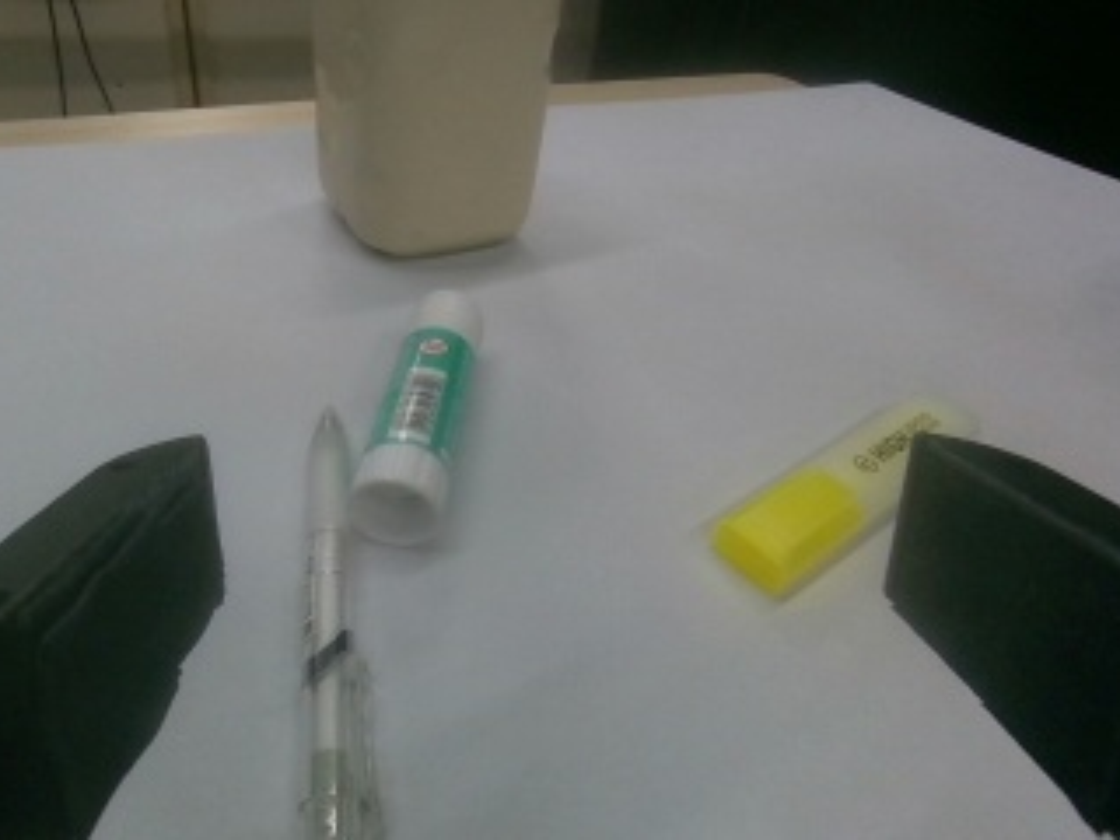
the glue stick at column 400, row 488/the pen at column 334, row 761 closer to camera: pen
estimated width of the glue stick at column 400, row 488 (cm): 2.2
